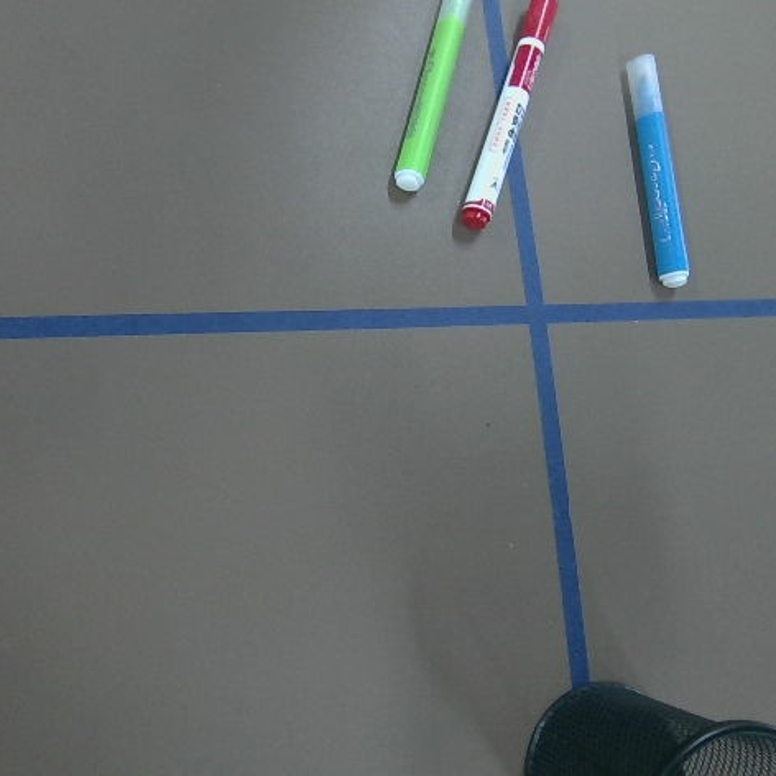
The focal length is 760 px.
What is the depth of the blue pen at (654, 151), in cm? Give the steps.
Real size ≈ 13.4 cm
Opposite edges: (639, 57), (676, 286)
Apparent size = sqrt((676 - 639)^2 + (286 - 57)^2) = 232 px
Distance from the camera = focal length * real size / apparent size = 760 * 13.4 / 232 = 43.9 cm
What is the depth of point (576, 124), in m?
0.426
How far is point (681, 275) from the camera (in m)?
0.407
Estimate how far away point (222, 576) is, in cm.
34.5
